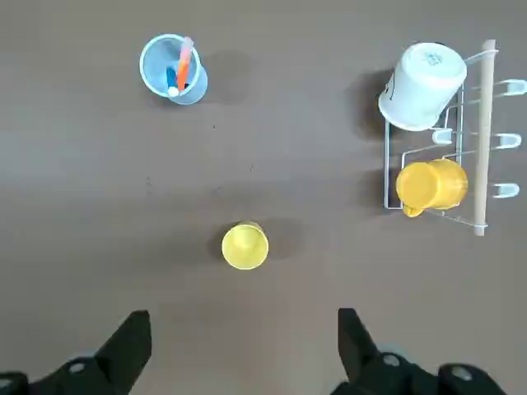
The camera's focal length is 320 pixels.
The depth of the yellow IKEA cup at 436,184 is 421 millimetres.
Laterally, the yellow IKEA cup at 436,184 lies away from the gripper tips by 236 millimetres to the right.
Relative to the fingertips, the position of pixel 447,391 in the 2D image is lower.
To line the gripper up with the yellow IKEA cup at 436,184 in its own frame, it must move 42 millimetres up.
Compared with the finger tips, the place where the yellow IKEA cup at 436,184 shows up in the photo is higher.
